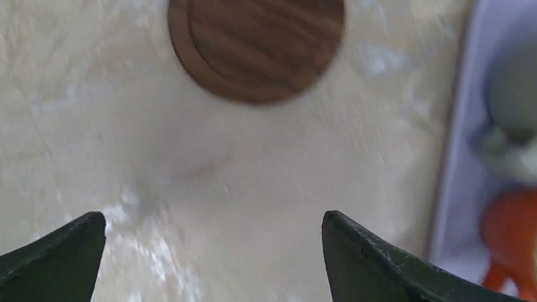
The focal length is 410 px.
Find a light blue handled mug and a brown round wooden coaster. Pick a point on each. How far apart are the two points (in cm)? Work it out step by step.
Light blue handled mug: pixel (523, 147), depth ≈ 18.1 cm
Brown round wooden coaster: pixel (256, 4), depth ≈ 20.8 cm
Offset across the image ≈ 13.8 cm
Depth offset = 20.8 - 18.1 = 2.7 cm
Distance = sqrt(offset across the image^2 + depth offset^2) = sqrt(13.8^2 + 2.7^2) = 14.1 cm
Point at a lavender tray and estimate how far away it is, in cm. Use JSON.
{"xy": [521, 5], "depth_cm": 21.6}
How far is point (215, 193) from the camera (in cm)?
21.9
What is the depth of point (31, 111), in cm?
21.0
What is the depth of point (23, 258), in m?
0.10
